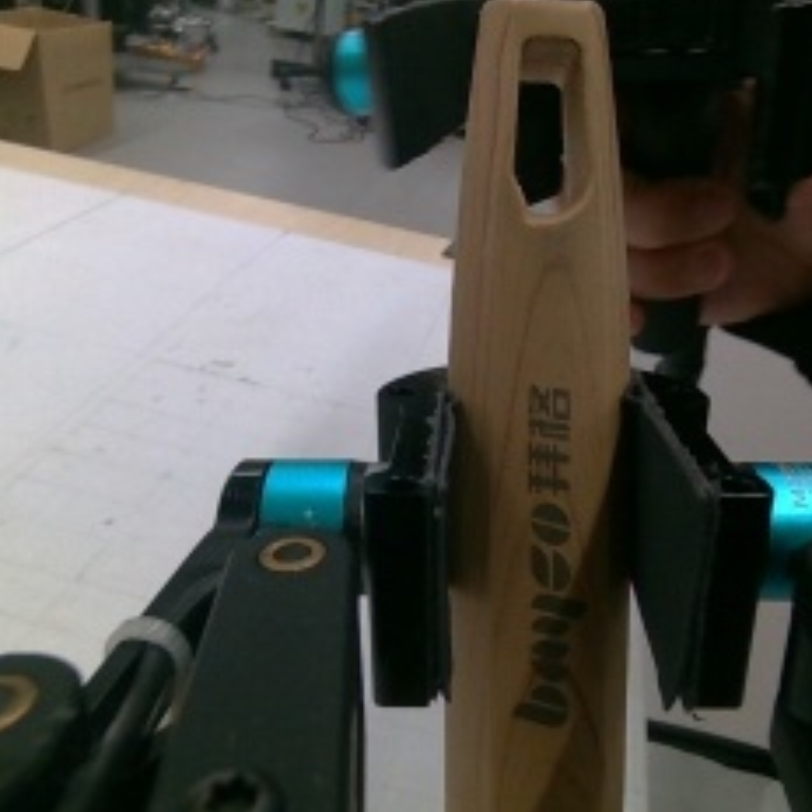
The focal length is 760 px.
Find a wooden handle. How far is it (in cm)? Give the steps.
Location: (537, 708)
Edges: (463, 407), (617, 408)
Apparent size = sqrt((617 - 463)**2 + (408 - 407)**2) = 154 px
True size ~ 1.7 cm
Distance = focal length * true size / apparent size = 760 * 1.7 / 154 = 8.4 cm
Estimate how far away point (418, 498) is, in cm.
6.9
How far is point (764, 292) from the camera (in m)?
0.242
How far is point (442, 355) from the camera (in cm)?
42.8
